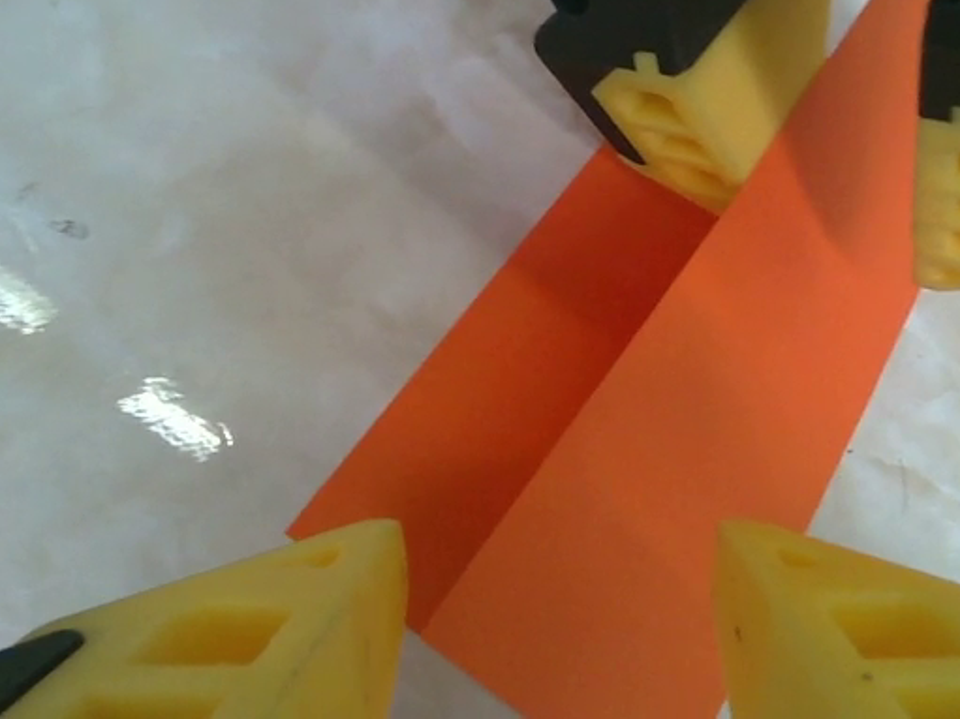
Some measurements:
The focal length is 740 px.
For the fingertips to be even with the orange sheet @ (478, 417), the arm must advance fifty-six millimetres.
The sideways correction needed to align the end effector with the orange sheet @ (478, 417) is seventeen millimetres to the left.
